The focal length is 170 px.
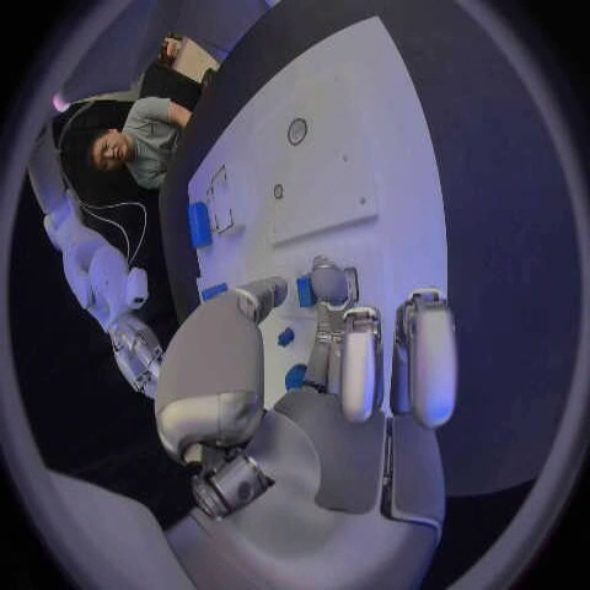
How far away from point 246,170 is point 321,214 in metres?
0.11

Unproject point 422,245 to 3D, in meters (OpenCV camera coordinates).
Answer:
(0.091, -0.029, 0.098)

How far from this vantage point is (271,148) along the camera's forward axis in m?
0.15

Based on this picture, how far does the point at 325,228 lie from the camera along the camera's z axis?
133 millimetres

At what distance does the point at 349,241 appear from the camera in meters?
0.13

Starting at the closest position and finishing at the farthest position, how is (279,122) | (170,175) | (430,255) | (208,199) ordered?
(430,255) < (279,122) < (208,199) < (170,175)

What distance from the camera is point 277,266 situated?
0.18 m

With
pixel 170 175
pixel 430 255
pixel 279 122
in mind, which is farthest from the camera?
pixel 170 175

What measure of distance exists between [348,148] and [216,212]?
17.5 centimetres

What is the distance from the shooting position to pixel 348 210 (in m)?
0.12

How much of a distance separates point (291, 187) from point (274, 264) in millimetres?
67

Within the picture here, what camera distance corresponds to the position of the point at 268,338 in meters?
0.22

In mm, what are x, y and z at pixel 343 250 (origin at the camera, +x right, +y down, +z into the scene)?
(39, -30, 133)

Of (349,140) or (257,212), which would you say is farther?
(257,212)

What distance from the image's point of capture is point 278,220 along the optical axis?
15.8 cm

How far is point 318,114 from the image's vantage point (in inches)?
4.42

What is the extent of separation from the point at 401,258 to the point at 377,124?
3.37 inches

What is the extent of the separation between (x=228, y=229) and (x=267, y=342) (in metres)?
0.13

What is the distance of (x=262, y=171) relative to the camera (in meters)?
0.16

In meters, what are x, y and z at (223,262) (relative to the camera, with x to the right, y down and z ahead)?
(-0.112, -0.040, 0.239)

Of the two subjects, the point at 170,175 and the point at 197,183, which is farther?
the point at 170,175

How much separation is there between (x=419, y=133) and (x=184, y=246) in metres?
0.44
